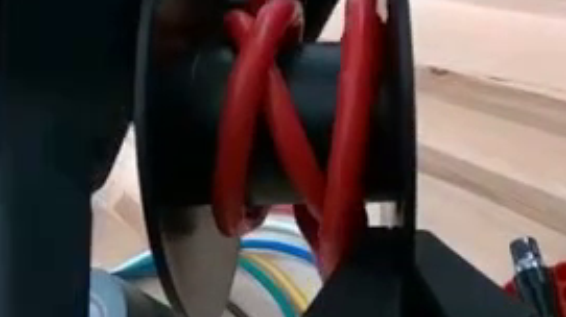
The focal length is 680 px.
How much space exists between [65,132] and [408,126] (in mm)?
52

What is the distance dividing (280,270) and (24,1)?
260 mm

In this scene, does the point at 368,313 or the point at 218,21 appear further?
the point at 218,21

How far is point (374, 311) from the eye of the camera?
7.4 centimetres

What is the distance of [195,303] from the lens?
0.112m

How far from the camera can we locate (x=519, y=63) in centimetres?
32.4

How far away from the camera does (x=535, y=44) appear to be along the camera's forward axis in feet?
1.061

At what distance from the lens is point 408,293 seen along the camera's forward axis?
8.5 centimetres

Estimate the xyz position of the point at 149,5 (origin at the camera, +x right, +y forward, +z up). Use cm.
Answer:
(-2.0, 10.4, 2.3)

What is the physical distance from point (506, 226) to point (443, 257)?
20.2 cm

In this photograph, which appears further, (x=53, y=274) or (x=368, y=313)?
(x=53, y=274)

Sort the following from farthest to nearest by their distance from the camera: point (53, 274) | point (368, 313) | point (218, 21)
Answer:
1. point (218, 21)
2. point (53, 274)
3. point (368, 313)

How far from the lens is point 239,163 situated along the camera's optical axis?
0.105 m

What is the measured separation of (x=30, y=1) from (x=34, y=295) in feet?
0.148

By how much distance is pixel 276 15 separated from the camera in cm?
10.9

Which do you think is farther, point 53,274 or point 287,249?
point 287,249

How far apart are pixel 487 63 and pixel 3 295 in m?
0.290

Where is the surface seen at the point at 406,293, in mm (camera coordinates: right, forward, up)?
(16, 85, -17)

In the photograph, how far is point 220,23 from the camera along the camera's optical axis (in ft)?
0.405

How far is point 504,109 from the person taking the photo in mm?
314

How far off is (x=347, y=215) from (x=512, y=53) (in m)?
0.262

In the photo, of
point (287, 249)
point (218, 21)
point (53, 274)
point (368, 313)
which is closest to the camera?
point (368, 313)

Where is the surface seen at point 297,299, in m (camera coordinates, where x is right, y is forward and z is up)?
(0.008, 0.331, -0.068)
